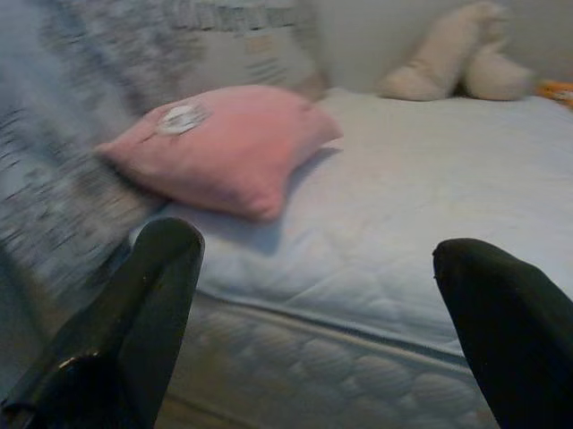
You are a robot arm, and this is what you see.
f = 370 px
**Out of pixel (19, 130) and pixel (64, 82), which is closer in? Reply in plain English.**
Going with pixel (19, 130).

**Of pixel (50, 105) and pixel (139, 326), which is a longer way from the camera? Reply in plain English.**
Pixel (50, 105) is further away.

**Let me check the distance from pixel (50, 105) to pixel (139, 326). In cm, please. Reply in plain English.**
roughly 50.5 cm

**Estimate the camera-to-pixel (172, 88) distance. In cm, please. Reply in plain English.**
67.7 cm from the camera.

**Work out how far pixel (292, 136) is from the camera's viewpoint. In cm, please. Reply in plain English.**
Looks like 54.3 cm.

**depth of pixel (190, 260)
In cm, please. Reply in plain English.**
Maybe 8.9 cm.

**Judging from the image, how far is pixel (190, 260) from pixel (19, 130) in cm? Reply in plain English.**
That's roughly 44.4 cm.

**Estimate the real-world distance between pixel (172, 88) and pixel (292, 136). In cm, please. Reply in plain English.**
They're about 28.5 cm apart.

